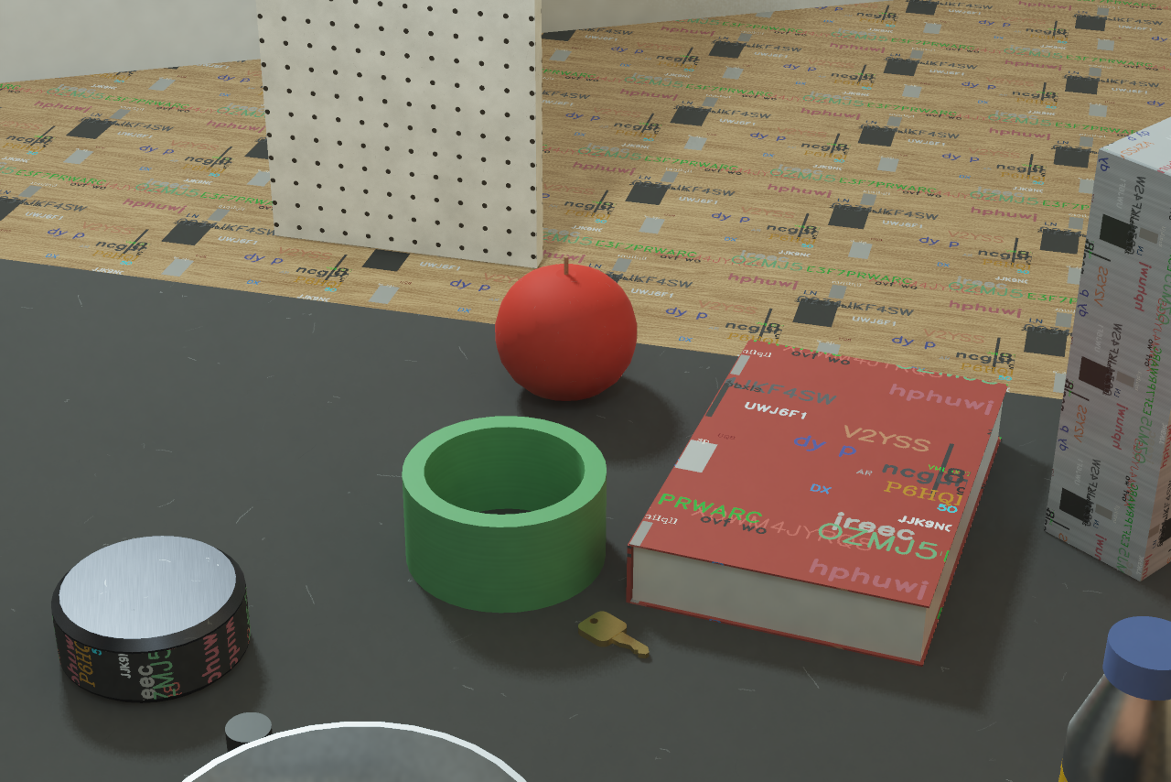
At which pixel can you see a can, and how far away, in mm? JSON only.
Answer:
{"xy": [151, 619], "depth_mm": 886}

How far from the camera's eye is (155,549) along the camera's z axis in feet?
3.054

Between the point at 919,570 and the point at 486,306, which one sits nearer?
the point at 919,570

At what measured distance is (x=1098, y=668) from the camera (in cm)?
91.6

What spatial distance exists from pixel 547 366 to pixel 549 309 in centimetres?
3.0

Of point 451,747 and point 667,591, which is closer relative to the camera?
point 451,747

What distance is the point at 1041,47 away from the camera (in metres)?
4.038

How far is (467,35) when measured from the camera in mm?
3034

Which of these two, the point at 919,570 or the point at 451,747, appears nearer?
the point at 451,747

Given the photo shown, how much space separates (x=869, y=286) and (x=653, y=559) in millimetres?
2273

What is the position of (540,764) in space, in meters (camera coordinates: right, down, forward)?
(-0.019, 0.156, 0.859)

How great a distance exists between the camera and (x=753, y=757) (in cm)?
86.3

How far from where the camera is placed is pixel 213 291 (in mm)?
1220

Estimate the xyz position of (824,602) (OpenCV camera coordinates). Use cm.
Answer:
(10.8, 9.5, 92.1)

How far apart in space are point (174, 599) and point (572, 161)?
270.9cm

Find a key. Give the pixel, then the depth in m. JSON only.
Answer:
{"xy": [610, 633], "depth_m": 0.931}

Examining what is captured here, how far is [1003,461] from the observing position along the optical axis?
3.491 ft

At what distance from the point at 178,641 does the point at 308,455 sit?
0.204 metres

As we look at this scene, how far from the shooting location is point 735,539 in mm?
943
